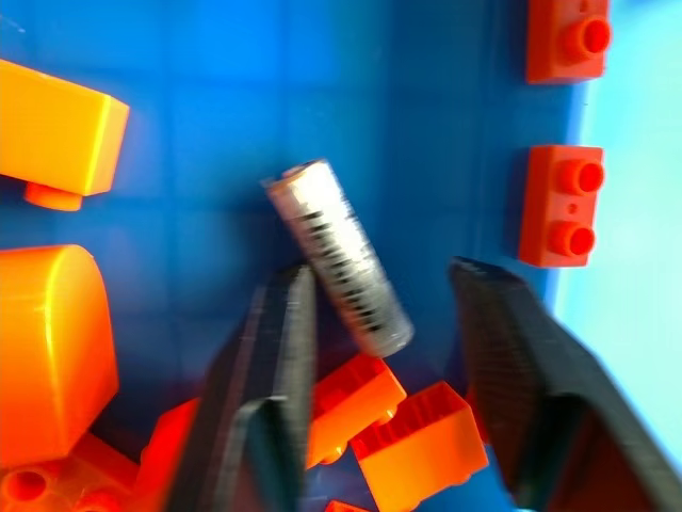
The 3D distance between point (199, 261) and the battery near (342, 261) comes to 3.5 cm.
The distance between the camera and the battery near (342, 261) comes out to 9.5 cm.
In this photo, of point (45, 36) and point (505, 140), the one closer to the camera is point (45, 36).
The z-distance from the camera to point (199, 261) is 10.1 cm.
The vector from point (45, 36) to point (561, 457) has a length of 12.3 cm.
